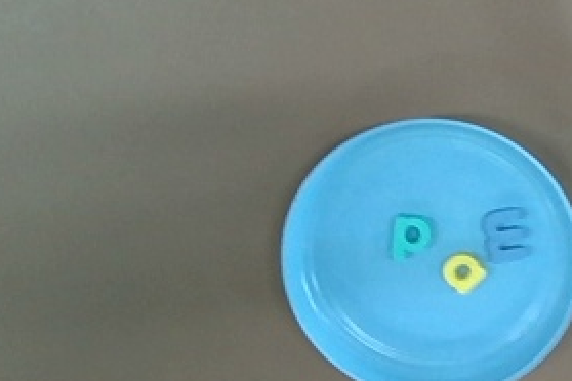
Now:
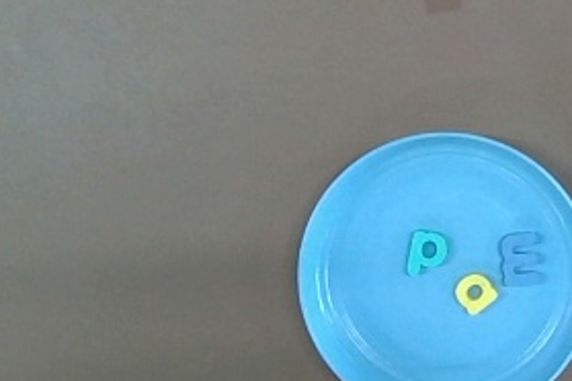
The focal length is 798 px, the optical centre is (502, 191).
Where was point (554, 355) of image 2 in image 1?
[546, 326]
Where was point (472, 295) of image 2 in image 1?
[460, 275]
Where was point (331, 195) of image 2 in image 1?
[305, 191]
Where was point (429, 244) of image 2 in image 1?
[412, 229]
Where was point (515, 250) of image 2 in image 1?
[499, 227]
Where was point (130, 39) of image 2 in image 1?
[73, 43]
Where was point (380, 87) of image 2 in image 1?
[344, 71]
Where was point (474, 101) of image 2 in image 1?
[443, 78]
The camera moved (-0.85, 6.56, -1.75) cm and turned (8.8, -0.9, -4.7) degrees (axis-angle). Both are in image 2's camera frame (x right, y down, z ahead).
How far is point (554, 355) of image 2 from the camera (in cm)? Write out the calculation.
Match in image 1: (546, 326)
Lens distortion: small
Corrected for the turn = (546, 326) rotated by (-8.8, 0.9, 4.7) degrees = (544, 460)
Parallax in y = 460 - 355 = 105 px
Pixels from centre = 460 - 191 = 269 px
Depth = (focal length × move down - pixels from centre × move ahead) / parallax = (798 × 6.56 - 269 × (-1.75)) / 105 = (5234.88 - (-470.75)) / 105 = 5705.63 / 105 = 54.3 cm
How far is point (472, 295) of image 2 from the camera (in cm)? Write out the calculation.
Match in image 1: (460, 275)
Lens distortion: small
Corrected for the turn = (460, 275) rotated by (-8.8, 0.9, 4.7) degrees = (460, 398)
Parallax in y = 398 - 295 = 103 px
Pixels from centre = 398 - 191 = 207 px
Depth = (focal length × move down - pixels from centre × move ahead) / parallax = (798 × 6.56 - 207 × (-1.75)) / 103 = (5234.88 - (-362.25)) / 103 = 5597.13 / 103 = 54.3 cm
